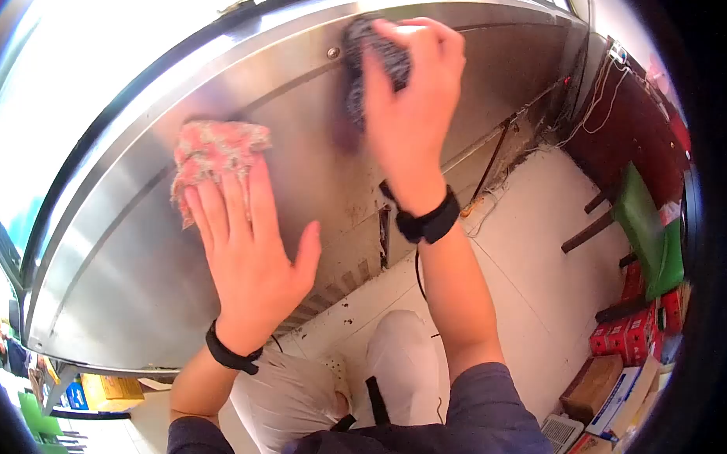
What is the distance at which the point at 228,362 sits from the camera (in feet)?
0.644

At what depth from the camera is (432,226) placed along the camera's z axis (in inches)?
8.24

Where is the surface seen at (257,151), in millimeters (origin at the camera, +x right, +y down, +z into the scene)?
(-73, -54, 152)

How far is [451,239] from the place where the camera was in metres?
0.250

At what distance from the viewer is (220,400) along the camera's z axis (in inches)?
8.84

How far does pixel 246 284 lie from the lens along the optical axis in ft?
0.572

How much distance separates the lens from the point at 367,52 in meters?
0.146

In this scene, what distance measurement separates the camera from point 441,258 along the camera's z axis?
25.3 cm

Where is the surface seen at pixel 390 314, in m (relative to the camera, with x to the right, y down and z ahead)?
(0.071, 0.215, 0.569)

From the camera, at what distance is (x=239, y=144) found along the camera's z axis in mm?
133

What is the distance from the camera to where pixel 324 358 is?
27.60 inches

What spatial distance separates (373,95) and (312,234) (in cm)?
13.1

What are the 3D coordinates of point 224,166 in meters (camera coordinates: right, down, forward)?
(-0.094, -0.042, 0.141)
